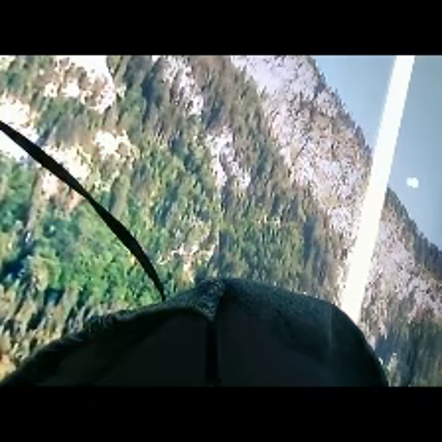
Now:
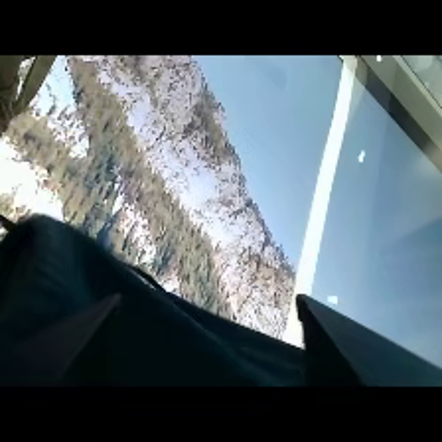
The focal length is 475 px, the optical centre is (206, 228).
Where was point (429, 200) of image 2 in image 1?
out of view
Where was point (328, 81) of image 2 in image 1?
out of view
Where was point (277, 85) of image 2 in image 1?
out of view
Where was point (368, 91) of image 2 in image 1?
out of view
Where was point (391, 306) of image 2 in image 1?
out of view
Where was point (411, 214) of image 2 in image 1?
out of view
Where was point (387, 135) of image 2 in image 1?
out of view
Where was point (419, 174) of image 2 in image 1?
out of view
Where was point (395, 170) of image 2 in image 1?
out of view
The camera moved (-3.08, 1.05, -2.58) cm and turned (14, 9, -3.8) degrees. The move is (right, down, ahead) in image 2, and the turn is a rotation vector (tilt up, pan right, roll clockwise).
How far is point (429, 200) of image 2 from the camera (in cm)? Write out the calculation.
Match in image 1: out of view, so can't triangulate
Estimated depth ≈ 64.9 cm
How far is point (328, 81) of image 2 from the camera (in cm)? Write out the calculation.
Match in image 1: out of view, so can't triangulate
Estimated depth ≈ 56.6 cm
